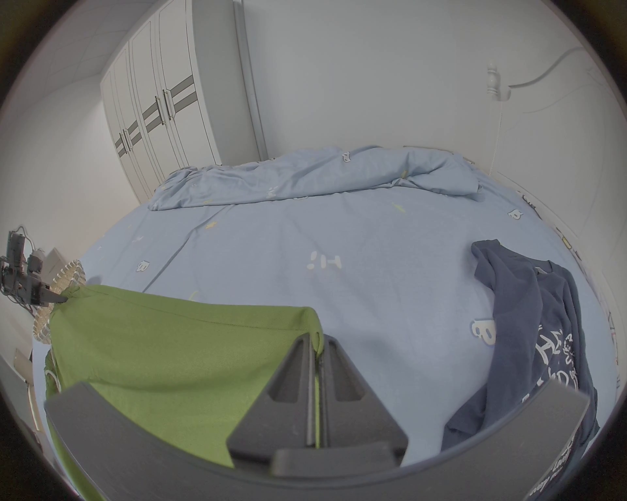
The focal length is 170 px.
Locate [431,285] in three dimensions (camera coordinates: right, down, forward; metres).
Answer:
(0.148, 0.043, 0.184)

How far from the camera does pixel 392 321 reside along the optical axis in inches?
6.27

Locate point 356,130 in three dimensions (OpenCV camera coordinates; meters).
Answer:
(0.324, -0.897, 1.089)

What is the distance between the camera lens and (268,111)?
1.105m

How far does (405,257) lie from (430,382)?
0.529 ft

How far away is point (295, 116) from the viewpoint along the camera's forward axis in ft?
3.631

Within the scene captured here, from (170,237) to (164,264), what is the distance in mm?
119

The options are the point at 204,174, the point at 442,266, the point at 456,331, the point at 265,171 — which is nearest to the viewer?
the point at 456,331

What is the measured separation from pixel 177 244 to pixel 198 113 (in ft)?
3.362

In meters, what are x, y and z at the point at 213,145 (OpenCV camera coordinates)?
(-0.642, -0.676, 0.885)

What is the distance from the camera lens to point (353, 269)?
220mm

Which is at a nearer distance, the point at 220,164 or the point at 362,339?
the point at 362,339

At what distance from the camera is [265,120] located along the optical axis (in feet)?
3.800

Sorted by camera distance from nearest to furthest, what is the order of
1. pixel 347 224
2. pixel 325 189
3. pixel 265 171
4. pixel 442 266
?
pixel 442 266 < pixel 347 224 < pixel 325 189 < pixel 265 171

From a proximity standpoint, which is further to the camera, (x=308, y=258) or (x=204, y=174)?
(x=204, y=174)

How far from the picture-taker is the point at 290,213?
1.182 feet

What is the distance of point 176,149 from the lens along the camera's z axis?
930mm

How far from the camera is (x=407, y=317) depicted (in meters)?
0.159

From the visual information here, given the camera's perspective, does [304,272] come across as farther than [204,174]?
No

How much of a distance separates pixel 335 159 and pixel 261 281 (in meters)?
0.411

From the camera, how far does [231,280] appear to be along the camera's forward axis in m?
0.227

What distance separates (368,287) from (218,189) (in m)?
0.548

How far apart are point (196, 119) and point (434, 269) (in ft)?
4.504
